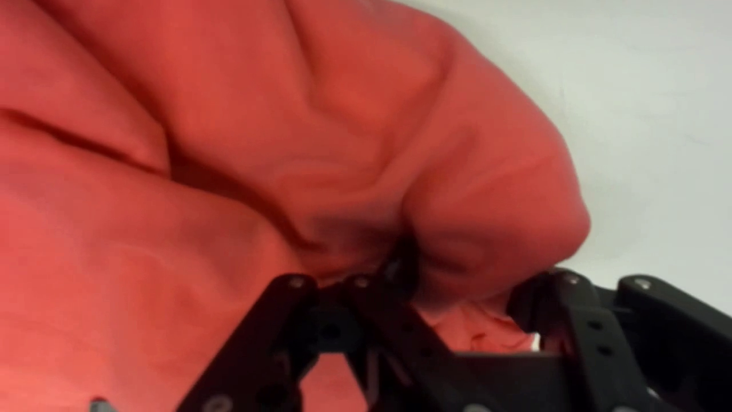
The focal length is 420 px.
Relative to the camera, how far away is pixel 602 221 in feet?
0.58

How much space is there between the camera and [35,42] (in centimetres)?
12.9

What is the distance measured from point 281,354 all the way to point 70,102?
0.11m

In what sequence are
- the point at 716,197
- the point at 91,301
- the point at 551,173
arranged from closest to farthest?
the point at 551,173 → the point at 91,301 → the point at 716,197

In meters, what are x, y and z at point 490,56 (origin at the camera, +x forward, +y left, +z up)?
(0.161, -0.047, 0.058)

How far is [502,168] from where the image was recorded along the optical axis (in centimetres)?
13.3

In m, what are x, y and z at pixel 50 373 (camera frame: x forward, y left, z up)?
(0.166, 0.125, -0.065)

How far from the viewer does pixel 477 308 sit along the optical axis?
0.517ft

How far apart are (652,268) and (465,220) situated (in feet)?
0.35

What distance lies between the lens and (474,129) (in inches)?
5.33

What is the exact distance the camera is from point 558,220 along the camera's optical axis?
13.2 centimetres

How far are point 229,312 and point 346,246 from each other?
0.05 m

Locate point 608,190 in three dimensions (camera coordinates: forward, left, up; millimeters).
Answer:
(175, -100, 7)

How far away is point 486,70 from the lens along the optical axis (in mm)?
139

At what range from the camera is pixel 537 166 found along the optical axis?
0.13 metres

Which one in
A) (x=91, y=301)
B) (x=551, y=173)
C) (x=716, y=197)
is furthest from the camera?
(x=716, y=197)

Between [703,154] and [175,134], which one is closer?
[175,134]

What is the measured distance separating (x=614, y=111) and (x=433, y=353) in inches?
5.34

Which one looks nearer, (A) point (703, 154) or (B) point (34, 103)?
(B) point (34, 103)

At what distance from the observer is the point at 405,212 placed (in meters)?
0.15

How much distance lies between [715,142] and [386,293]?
15.8 cm

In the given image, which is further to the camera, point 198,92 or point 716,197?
point 716,197

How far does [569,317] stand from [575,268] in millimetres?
90
